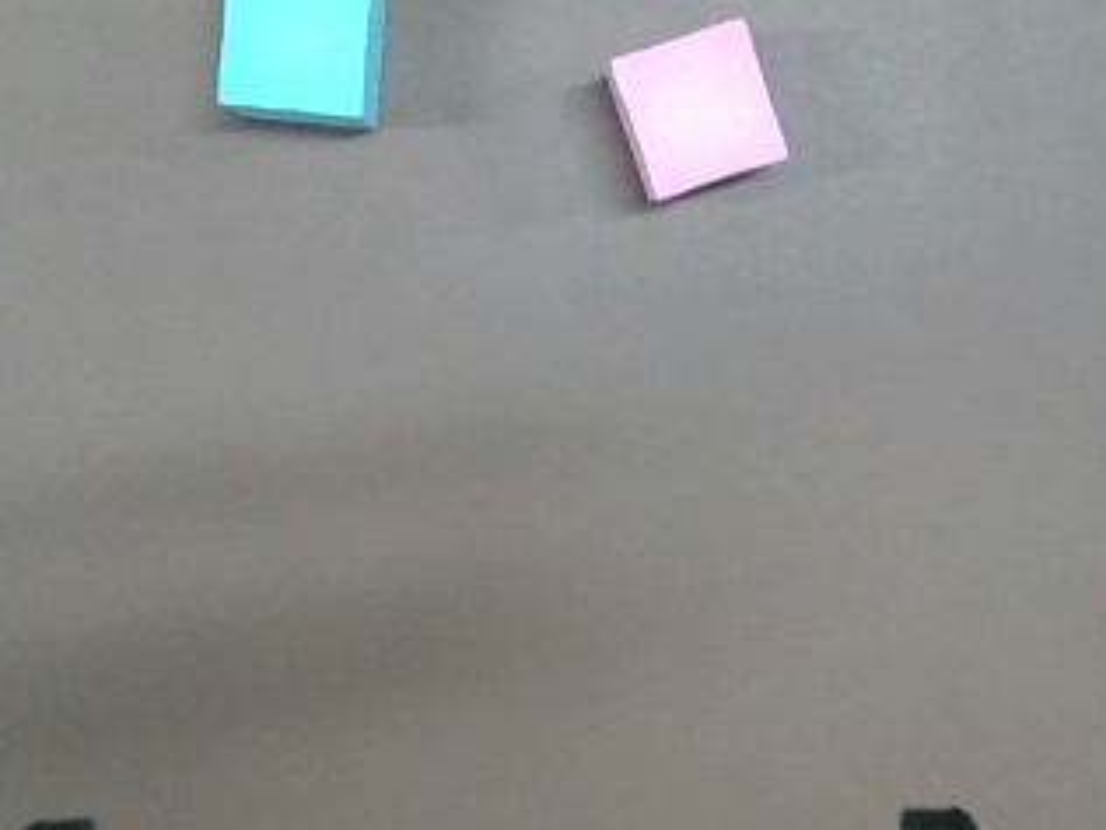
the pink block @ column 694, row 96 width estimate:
6.2 centimeters
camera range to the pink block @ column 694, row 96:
57.1 centimeters
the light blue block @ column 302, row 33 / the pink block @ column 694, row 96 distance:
16.7 centimeters
